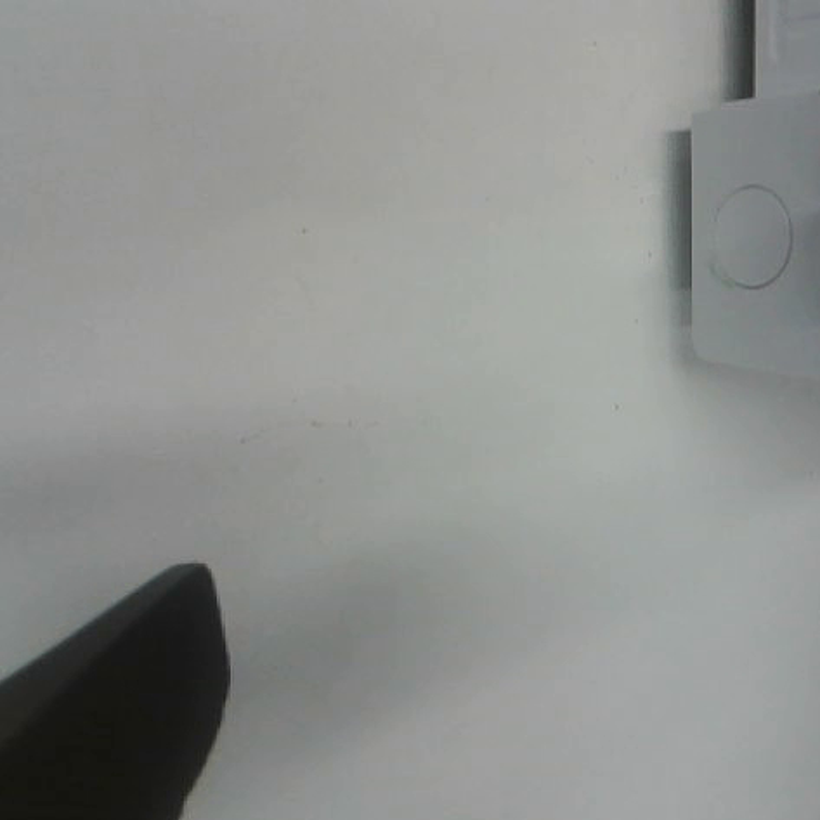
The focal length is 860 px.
- side-to-side offset of the round button at (x=753, y=234) from fingertips
1) 8 cm to the left
2) 8 cm to the right
- 2
- From what the wrist cam shows, up or down to be dead-on the round button at (x=753, y=234)?
1) up
2) down
- 1
- How far forward of the tool tip is the round button at (x=753, y=234), along the tool axis?
1) 8 cm
2) 20 cm
3) 12 cm
- 2
